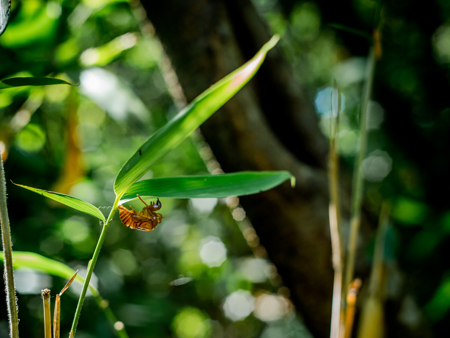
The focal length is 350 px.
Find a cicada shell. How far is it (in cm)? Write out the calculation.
Location: (141, 216)
Opposite edges: (120, 217), (163, 216)
Size in pixels = √((163 - 120)² + (217 - 216)²) = 43 px
True size ≈ 2.8 cm
Distance = focal length · true size / size in pixels = 350 · 2.8 / 43 = 22.8 cm
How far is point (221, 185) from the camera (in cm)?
17.6
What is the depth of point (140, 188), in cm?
17.7
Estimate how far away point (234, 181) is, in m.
0.178
